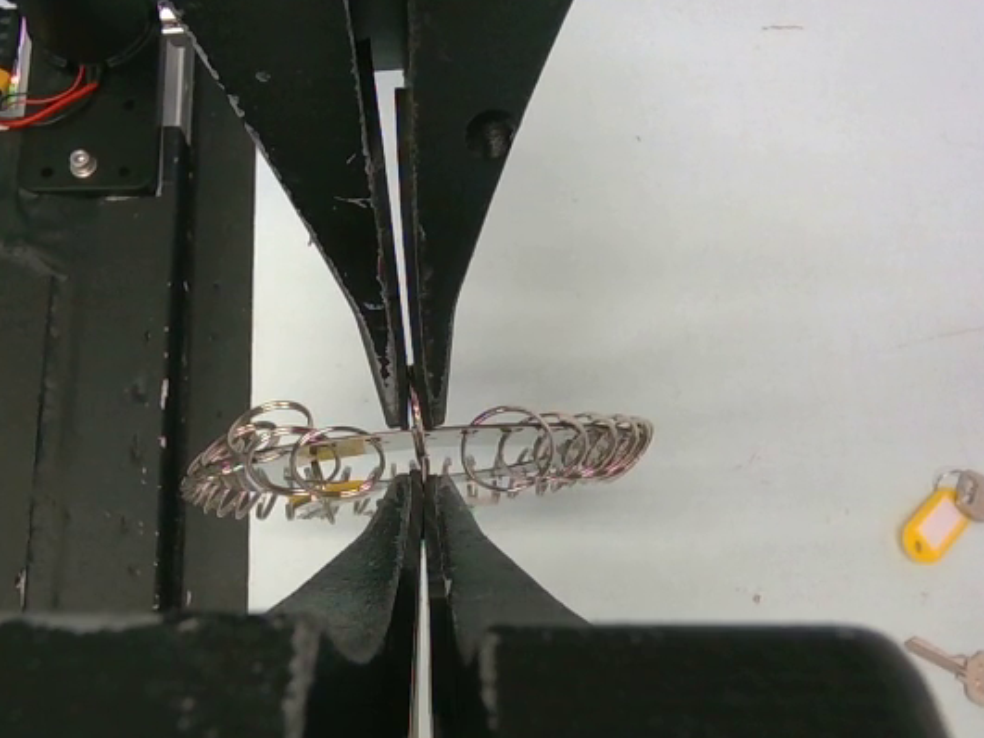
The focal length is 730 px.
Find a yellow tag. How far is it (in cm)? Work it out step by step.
Location: (934, 527)
Edge pixels: (918, 511), (953, 541)
Size in the image = sqrt((953 - 918)^2 + (541 - 511)^2) = 46 px
True size: about 2.3 cm
Distance from the camera = focal length * true size / size in the image = 730 * 2.3 / 46 = 36.5 cm
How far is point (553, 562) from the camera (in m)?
0.355
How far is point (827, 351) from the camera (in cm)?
38.8
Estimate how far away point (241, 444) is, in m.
0.204
